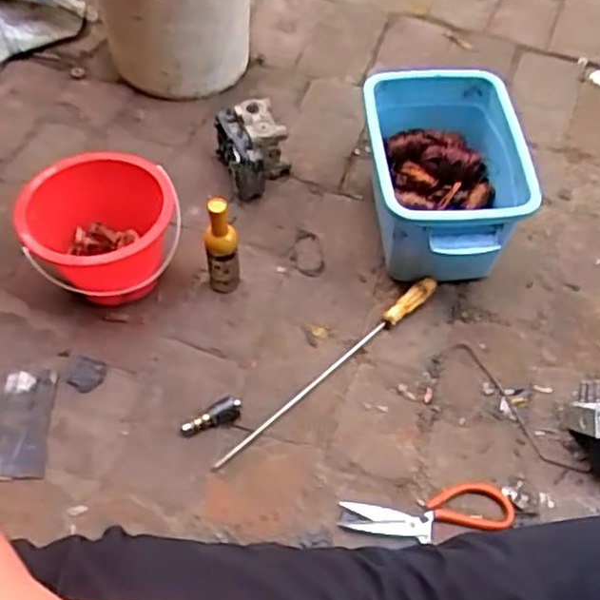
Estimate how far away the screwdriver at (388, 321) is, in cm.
88.6
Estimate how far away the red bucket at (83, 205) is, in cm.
90.6
